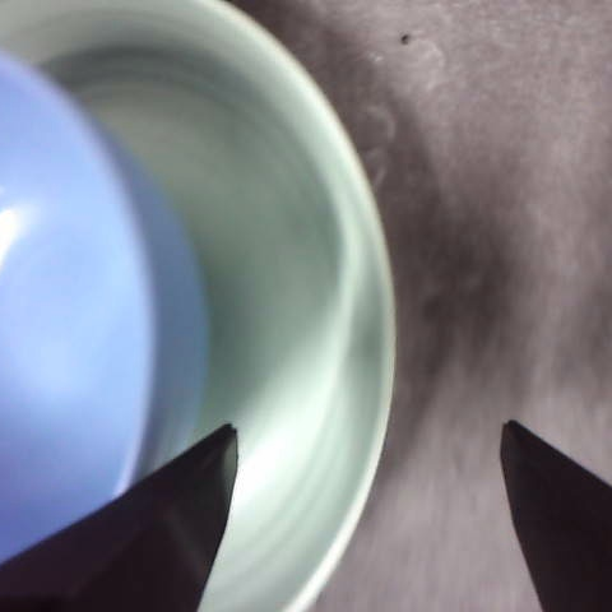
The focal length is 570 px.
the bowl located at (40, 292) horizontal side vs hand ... left
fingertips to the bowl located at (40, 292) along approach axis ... 7.0 cm
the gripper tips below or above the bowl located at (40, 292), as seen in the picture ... below
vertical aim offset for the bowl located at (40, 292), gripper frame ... 0.9 cm up
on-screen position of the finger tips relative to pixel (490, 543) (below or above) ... above
